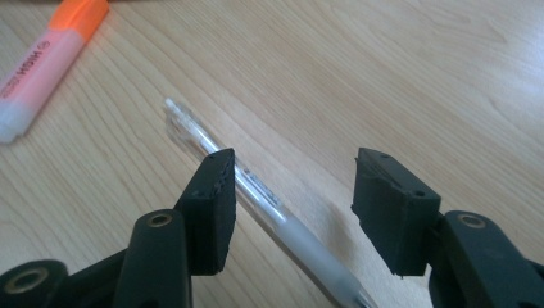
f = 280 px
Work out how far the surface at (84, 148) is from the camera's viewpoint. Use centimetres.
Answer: 15.0 cm
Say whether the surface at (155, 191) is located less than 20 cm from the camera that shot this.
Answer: Yes
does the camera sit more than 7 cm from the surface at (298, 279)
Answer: Yes
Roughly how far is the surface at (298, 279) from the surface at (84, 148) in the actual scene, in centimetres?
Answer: 13.0 cm
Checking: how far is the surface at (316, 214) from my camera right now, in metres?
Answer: 0.129 m
